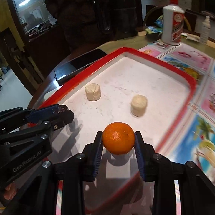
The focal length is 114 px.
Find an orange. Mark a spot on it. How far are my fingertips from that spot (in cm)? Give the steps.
Where the fingertips would meet: at (118, 137), depth ~ 12.9 cm
Orange: at (118, 137), depth ~ 10.2 cm
Ahead = object depth - fingertip depth = 10.2 - 12.9 = -2.7 cm
Right of the fingertips ~ -0.1 cm
Down from the fingertips ~ -0.8 cm
Total distance = sqrt(ahead**2 + right**2 + down**2) = sqrt((-2.7)**2 + (-0.1)**2 + (-0.8)**2) = 2.8 cm
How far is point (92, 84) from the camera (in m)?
0.214
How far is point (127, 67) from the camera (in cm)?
26.5
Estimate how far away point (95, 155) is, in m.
0.080
